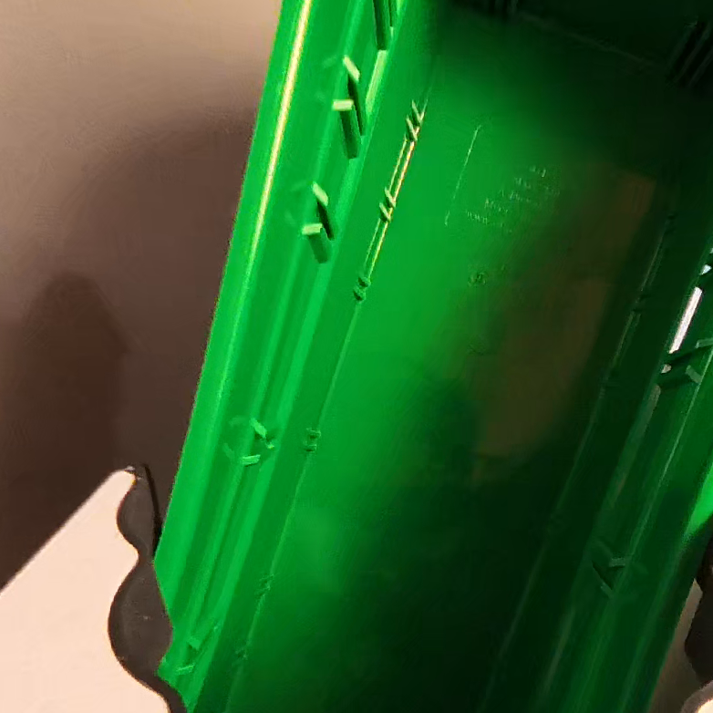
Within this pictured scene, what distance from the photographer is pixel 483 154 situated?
21.6 cm

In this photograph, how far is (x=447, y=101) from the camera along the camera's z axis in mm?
219

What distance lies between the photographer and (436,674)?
0.654 feet

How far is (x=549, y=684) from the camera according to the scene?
157 millimetres

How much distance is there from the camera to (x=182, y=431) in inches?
11.14

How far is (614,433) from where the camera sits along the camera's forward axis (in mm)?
179

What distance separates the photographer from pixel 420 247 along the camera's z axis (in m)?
0.215
